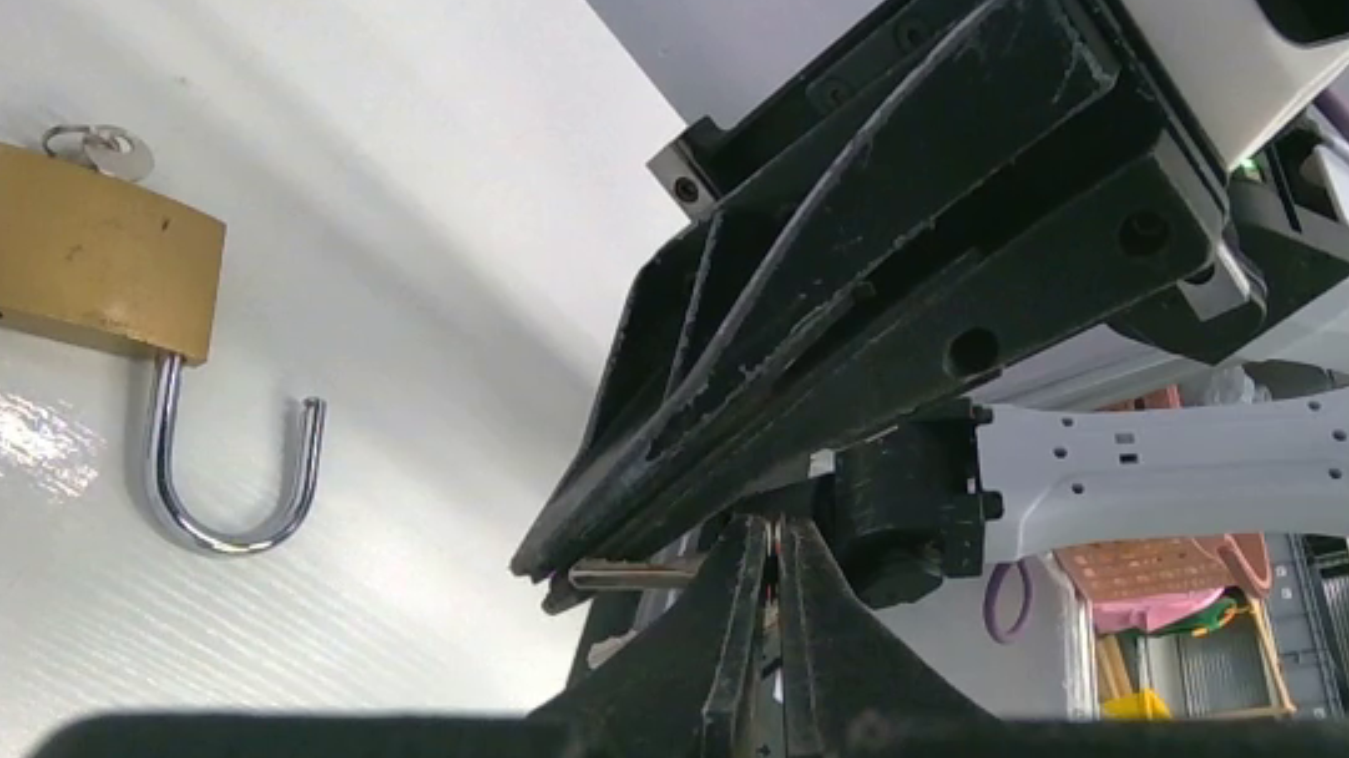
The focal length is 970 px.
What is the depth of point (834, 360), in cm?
15.9
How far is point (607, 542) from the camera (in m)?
0.16
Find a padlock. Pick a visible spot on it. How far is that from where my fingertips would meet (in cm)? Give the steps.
Where the fingertips would meet: pixel (765, 532), depth ~ 14.9 cm
Padlock: pixel (100, 263), depth ~ 28.6 cm
Ahead = object depth - fingertip depth = 28.6 - 14.9 = 13.7 cm
Right of the fingertips ~ -20.2 cm
Down from the fingertips ~ -6.3 cm
Total distance = sqrt(ahead**2 + right**2 + down**2) = sqrt(13.7**2 + (-20.2)**2 + (-6.3)**2) = 25.2 cm
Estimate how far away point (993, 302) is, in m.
0.15
